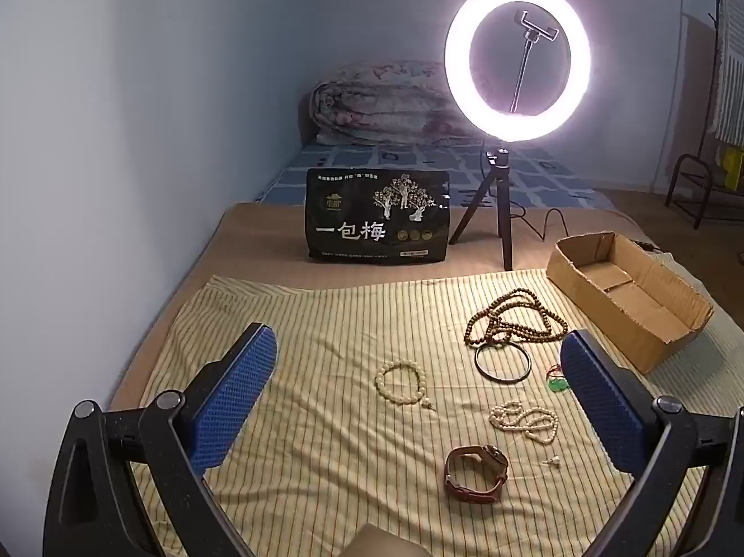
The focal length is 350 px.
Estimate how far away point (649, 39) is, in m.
1.502
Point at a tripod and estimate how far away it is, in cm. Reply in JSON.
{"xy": [498, 176], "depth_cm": 55.5}
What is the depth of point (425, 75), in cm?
118.2
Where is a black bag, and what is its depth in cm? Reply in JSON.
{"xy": [362, 214], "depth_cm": 54.6}
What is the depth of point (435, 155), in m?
1.204
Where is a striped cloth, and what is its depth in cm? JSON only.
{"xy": [324, 459], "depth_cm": 26.5}
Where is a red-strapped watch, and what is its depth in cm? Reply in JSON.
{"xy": [489, 454], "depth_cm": 26.4}
